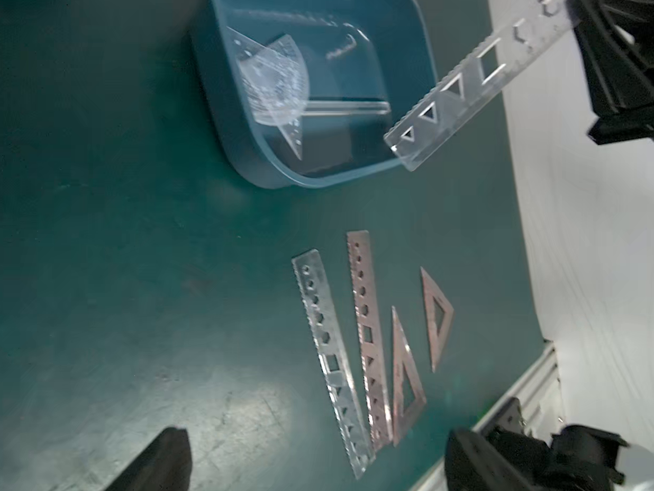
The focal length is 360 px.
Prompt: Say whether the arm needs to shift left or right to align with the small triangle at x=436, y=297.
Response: Right, that's it.

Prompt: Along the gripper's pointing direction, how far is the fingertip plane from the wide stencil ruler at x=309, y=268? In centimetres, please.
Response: I'd say 21.8cm.

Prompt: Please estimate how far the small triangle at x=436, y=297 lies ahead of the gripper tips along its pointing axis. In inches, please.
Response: 12.3in from the fingertips.

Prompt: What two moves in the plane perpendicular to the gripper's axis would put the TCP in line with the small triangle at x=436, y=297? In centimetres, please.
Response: Move 14.6cm to the right and 16.3cm down.

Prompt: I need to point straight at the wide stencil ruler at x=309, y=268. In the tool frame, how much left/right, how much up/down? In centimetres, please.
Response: It's 1.0cm to the left and 7.1cm down.

